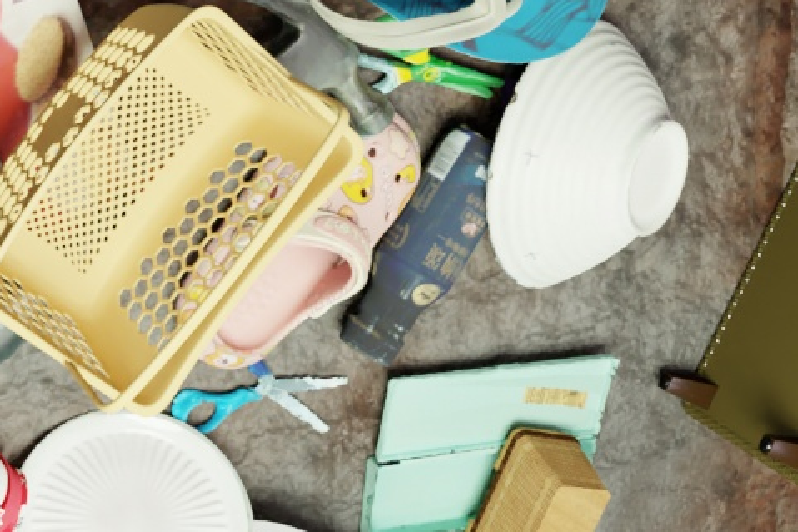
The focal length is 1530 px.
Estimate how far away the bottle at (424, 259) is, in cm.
99.1
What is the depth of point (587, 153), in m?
0.945
